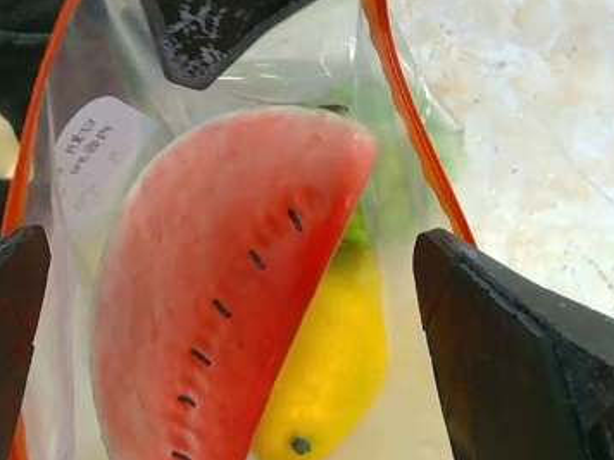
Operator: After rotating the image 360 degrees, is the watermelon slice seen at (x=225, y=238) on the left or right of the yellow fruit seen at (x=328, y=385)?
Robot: Left
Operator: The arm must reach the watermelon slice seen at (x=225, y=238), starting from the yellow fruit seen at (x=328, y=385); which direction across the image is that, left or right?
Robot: Left
